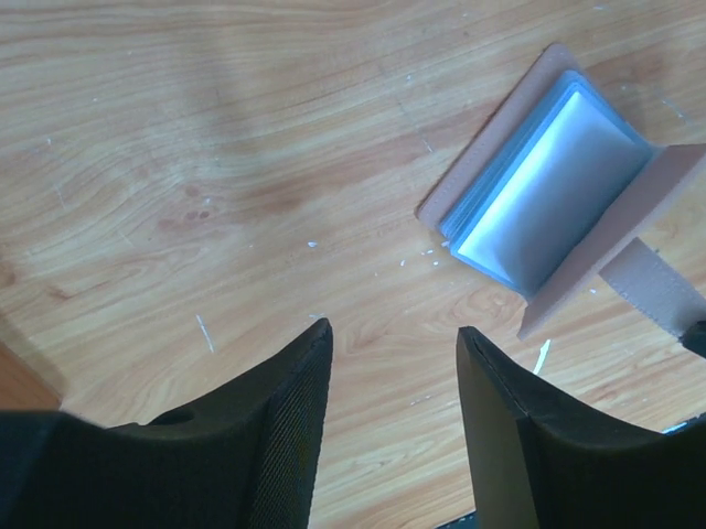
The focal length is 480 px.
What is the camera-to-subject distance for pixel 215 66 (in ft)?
0.65

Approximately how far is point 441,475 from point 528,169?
0.21 metres

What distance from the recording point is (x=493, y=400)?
9.0cm

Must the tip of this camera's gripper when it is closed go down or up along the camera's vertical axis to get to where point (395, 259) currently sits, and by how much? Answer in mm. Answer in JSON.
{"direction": "up", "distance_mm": 23}

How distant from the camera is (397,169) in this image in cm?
22.6

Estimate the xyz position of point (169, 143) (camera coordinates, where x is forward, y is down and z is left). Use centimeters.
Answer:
(20.9, -5.1, 7.7)

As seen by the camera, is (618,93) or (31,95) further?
(618,93)

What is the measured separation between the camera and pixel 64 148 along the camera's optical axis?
0.20 metres

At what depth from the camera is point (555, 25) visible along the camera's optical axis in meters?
0.21

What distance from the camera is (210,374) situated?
257mm

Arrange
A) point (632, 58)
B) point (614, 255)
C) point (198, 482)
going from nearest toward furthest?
point (198, 482)
point (614, 255)
point (632, 58)

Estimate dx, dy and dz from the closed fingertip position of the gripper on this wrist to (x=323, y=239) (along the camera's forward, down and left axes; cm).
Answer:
(8.7, -3.2, 2.7)

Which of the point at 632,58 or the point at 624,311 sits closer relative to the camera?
the point at 632,58

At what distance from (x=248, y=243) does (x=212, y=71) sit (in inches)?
2.99

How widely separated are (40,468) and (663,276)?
0.19m

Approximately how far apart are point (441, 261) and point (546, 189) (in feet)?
0.21

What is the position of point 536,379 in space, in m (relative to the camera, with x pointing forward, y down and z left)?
(0.093, 0.023, -0.037)

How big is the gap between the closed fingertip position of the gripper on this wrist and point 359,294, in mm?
103

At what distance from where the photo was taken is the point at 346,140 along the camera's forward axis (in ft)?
0.71

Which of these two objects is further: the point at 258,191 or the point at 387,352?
the point at 387,352

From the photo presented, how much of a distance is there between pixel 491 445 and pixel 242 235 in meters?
0.17

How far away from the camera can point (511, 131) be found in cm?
22.7

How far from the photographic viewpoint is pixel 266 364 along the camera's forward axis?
0.348 ft

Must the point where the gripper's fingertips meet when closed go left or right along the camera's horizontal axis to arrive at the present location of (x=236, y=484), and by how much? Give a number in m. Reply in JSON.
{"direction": "left", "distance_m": 0.029}

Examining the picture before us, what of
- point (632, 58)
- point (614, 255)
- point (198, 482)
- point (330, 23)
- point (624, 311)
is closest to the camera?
point (198, 482)

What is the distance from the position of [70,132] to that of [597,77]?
0.775 feet

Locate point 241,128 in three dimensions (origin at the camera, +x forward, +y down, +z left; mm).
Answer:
(210, -59, 48)
